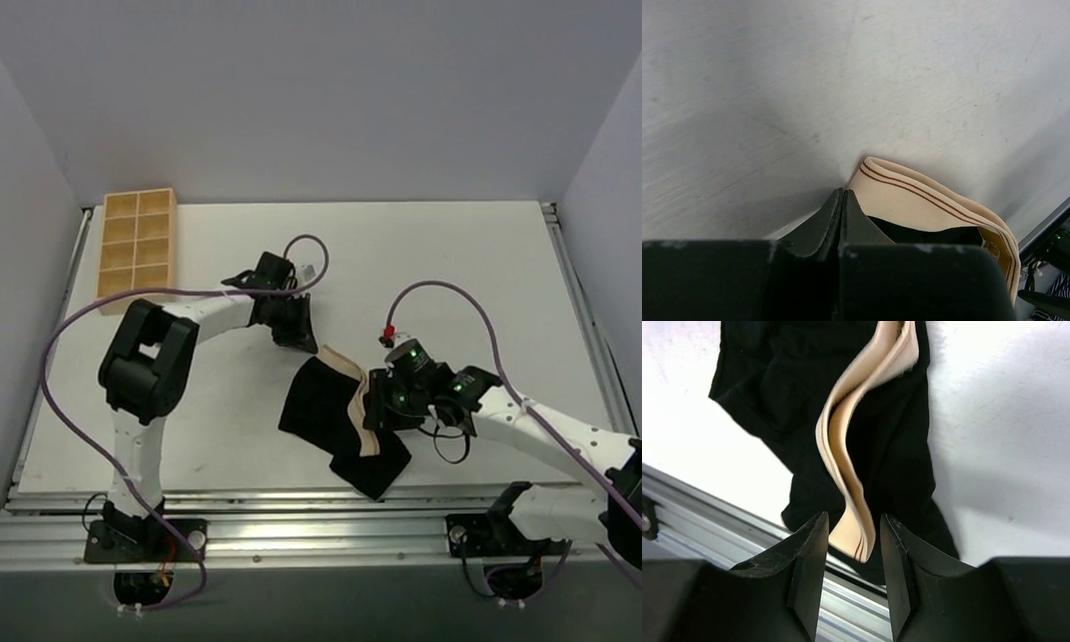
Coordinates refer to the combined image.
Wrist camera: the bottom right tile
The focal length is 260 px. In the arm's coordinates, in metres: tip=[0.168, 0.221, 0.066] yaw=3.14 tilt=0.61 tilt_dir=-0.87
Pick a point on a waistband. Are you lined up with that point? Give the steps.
Waistband: pixel (855, 488)
Going straight down, the gripper lands at: (860, 501)
Error right in the image ≈ -0.003 m
Error up in the image ≈ 0.010 m
Image right, in the arm's axes = (cos(yaw), sin(yaw)) = (cos(3.14), sin(3.14)) = (-1.000, 0.002)
Image up, in the arm's axes = (-sin(yaw), cos(yaw)) = (-0.002, -1.000)
Move = error right × image right + error up × image up = -0.003 × (-1.000, 0.002) + 0.010 × (-0.002, -1.000) = (0.003, -0.010) m
Target = tip + move = (0.168, 0.221) + (0.003, -0.010) = (0.171, 0.211) m
Length of the move = √(0.003² + (-0.010)²) = 0.010 m
Lined up (within 0.02 m)? 0.010 < 0.02, so yes
